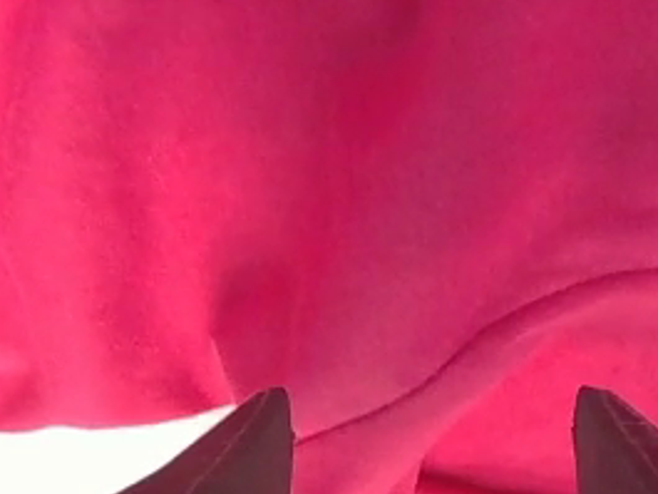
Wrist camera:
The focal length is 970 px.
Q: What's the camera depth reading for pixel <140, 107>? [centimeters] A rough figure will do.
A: 16
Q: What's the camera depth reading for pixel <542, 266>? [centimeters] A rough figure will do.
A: 16
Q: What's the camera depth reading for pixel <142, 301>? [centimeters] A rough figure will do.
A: 18
